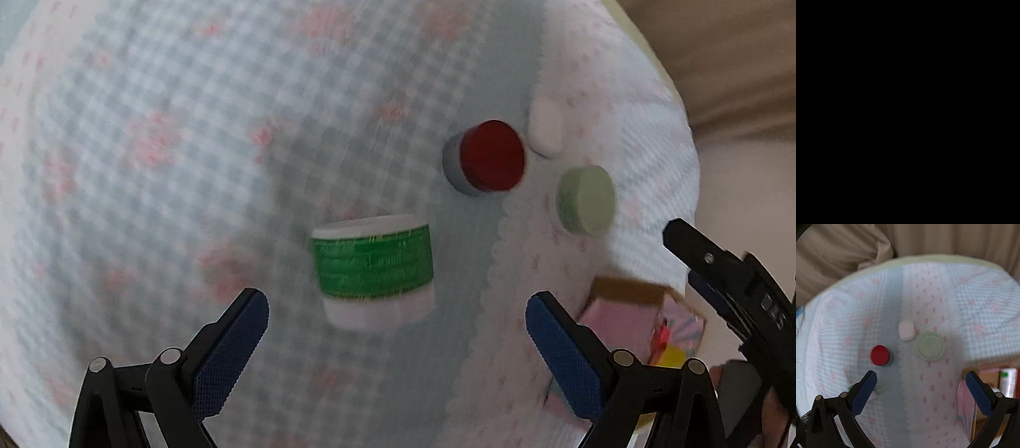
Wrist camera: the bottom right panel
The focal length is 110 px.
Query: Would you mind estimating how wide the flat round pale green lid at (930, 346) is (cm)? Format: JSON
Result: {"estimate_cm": 6.2}
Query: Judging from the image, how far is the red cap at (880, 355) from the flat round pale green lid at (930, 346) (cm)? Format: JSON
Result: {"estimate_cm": 12.6}
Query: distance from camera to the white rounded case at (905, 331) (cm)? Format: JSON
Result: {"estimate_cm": 28.6}
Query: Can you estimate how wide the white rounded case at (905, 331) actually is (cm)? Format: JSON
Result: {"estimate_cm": 4.5}
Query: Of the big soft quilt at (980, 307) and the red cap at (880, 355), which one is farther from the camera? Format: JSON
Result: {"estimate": "big soft quilt"}
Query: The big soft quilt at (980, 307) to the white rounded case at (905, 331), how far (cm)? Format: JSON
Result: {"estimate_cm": 24.9}
